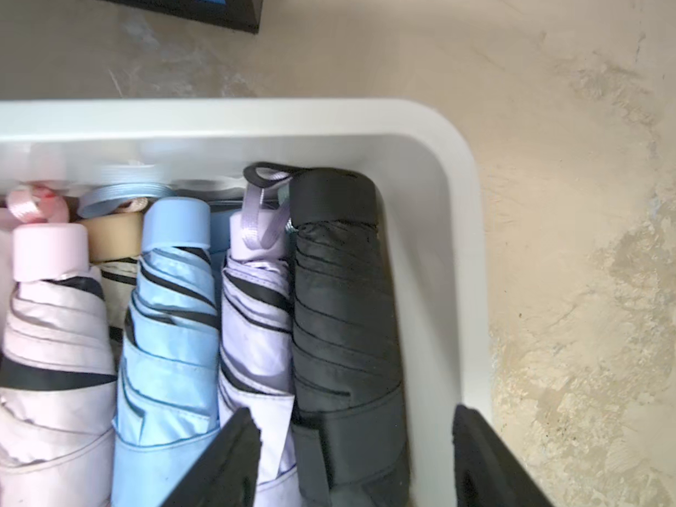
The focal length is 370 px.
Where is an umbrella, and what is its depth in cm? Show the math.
Location: (169, 364)
Endpoints: (119, 372), (217, 378)
Apparent size = √((217 − 119)² + (378 − 372)²) = 98 px
Physical size ≈ 4.4 cm
Depth = focal length × physical size / apparent size = 370 × 4.4 / 98 = 16.6 cm
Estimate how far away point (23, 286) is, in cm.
16.2
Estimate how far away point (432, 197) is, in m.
0.14
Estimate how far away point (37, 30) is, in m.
0.24
